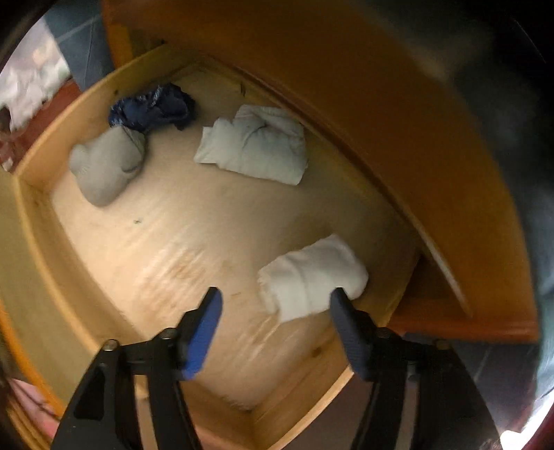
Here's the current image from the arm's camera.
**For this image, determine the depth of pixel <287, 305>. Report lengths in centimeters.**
15.9

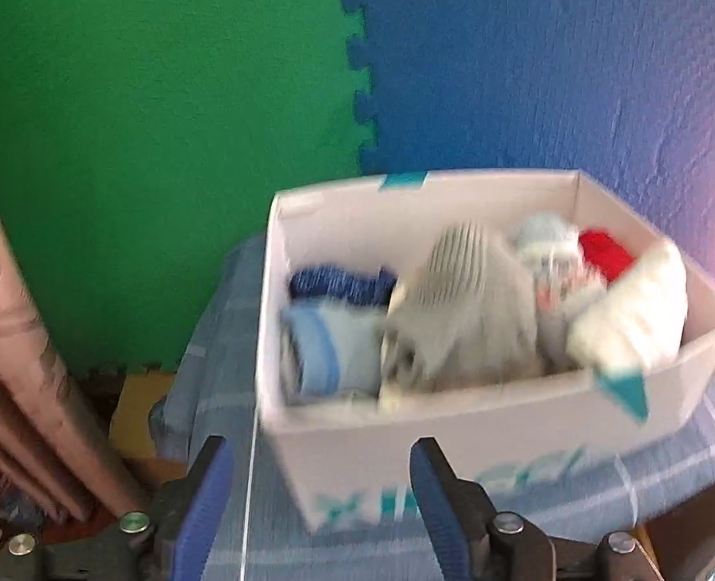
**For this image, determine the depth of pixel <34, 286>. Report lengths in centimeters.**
53.6

